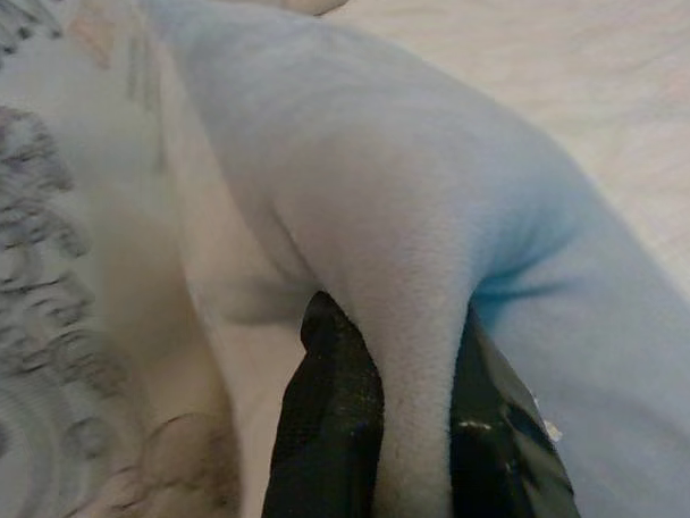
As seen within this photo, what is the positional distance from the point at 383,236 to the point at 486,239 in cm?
1.5

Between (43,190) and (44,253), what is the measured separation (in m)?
0.051

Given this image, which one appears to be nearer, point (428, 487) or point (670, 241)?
point (428, 487)

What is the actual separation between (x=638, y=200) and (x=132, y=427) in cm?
39.3

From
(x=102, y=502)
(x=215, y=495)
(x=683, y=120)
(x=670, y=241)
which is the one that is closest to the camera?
(x=102, y=502)

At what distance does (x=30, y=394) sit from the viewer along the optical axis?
0.182m

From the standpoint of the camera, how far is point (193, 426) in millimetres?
246

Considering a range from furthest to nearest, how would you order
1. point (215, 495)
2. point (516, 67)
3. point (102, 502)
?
point (516, 67) → point (215, 495) → point (102, 502)

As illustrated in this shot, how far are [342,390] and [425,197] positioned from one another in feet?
0.101

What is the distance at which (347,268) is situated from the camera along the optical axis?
7.1 centimetres

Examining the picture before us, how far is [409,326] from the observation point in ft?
0.204

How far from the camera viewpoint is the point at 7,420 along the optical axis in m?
0.169

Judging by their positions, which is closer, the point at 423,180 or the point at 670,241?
the point at 423,180

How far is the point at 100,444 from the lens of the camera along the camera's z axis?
196 millimetres

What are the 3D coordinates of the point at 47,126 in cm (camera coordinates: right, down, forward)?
(-19.6, -8.7, 31.0)

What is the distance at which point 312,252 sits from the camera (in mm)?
78

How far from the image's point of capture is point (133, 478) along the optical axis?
0.200 meters

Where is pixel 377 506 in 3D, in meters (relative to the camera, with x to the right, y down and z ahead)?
(0.004, 0.031, 0.058)

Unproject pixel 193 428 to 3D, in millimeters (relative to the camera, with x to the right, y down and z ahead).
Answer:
(-80, 89, 246)

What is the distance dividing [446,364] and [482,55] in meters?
0.646

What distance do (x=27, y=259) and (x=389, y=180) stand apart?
8.51 inches

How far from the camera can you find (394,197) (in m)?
0.073

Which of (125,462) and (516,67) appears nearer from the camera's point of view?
(125,462)
